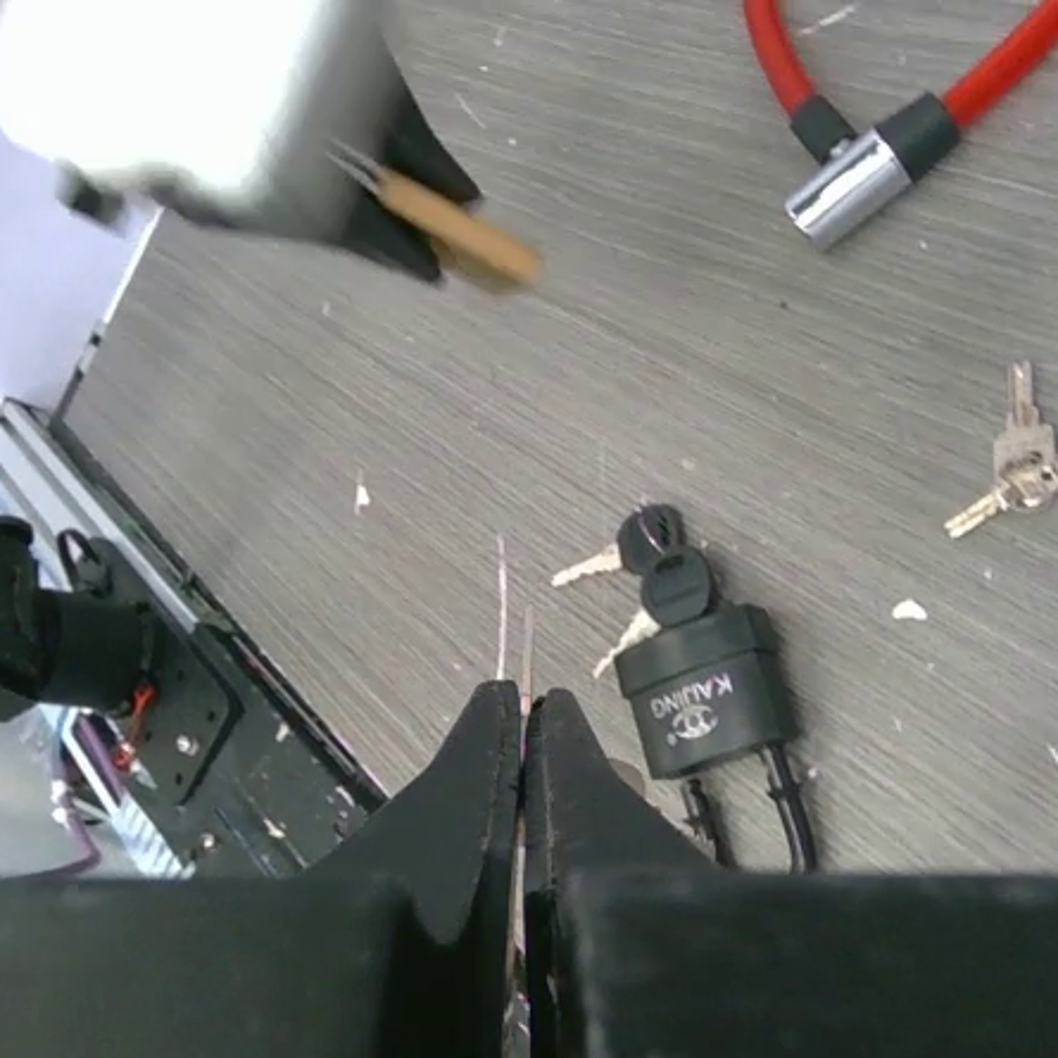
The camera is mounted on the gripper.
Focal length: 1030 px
| the key located at (647, 533) camera range | 393 mm |
| width of the black lock located at (697, 676) | 53 mm |
